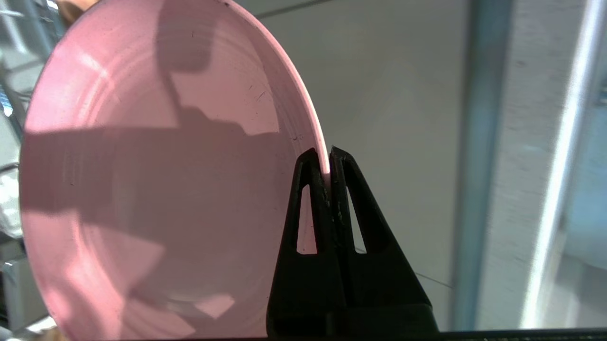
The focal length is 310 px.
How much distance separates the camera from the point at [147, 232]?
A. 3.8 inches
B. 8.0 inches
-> B
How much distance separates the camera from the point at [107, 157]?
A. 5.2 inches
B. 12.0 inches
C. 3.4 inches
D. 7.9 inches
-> D
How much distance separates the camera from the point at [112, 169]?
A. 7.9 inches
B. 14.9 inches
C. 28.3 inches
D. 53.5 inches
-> A
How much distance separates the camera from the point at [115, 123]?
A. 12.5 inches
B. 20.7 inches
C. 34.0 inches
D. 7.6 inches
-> D
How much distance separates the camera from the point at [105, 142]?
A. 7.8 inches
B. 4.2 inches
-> A
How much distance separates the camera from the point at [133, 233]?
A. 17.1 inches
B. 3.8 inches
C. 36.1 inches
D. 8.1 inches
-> D
